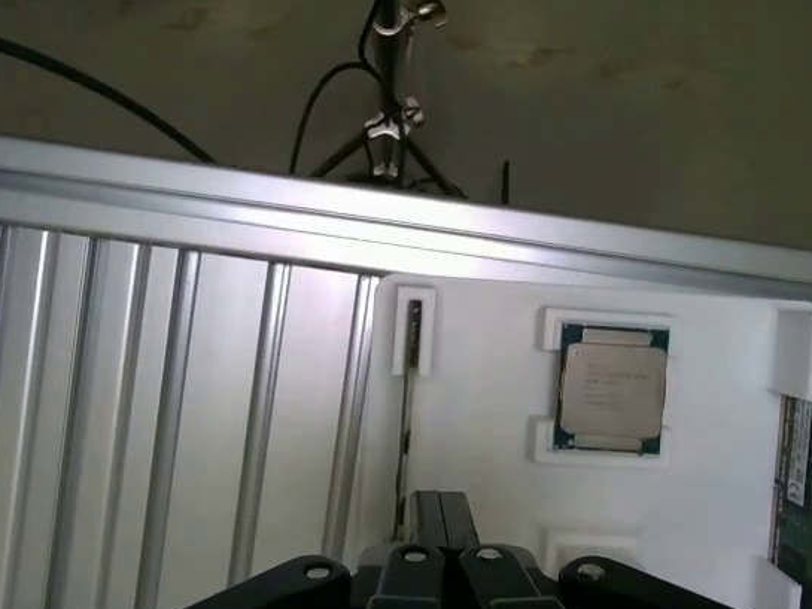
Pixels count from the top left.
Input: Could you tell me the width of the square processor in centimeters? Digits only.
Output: 4.3
